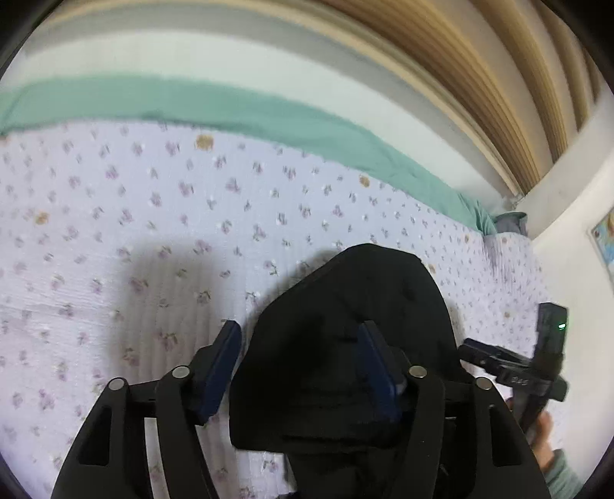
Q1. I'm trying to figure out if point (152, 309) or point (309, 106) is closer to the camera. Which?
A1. point (152, 309)

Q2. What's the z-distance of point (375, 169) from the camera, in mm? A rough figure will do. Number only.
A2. 323

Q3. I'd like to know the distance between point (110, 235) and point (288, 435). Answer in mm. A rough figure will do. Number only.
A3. 194

